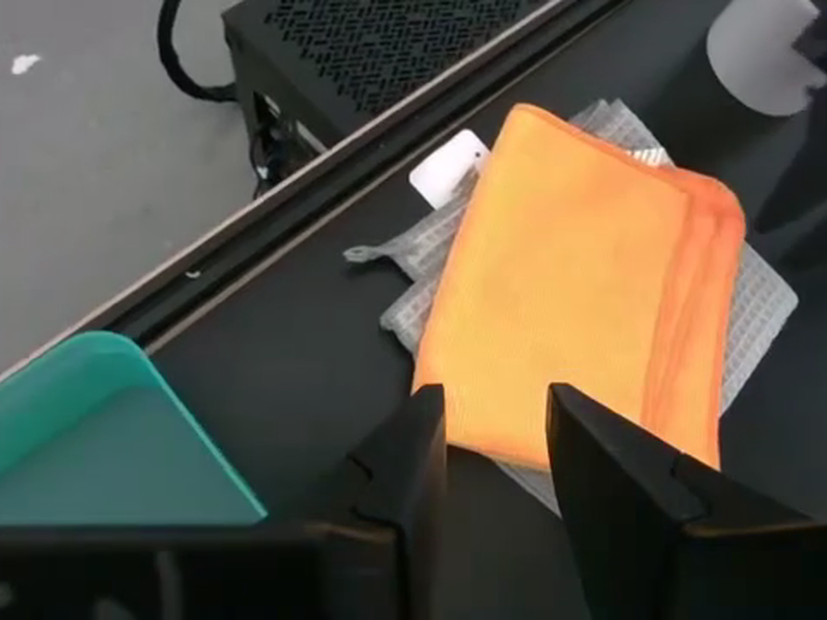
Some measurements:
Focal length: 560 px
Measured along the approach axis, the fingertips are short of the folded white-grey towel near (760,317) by nine inches.
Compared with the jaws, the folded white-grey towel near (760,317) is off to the right.
